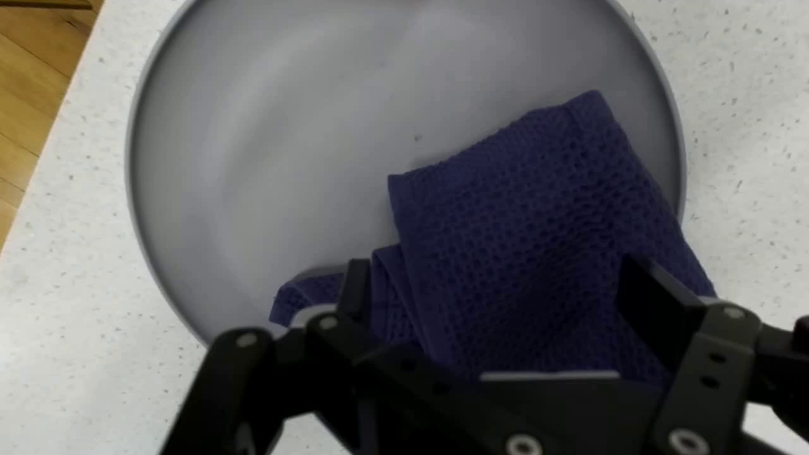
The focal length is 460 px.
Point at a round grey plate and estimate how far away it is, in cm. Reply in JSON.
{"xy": [310, 95], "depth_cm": 21.3}
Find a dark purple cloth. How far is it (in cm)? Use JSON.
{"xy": [523, 217], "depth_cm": 17.6}
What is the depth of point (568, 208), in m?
0.175
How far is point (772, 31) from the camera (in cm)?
19.8
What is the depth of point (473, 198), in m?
0.185
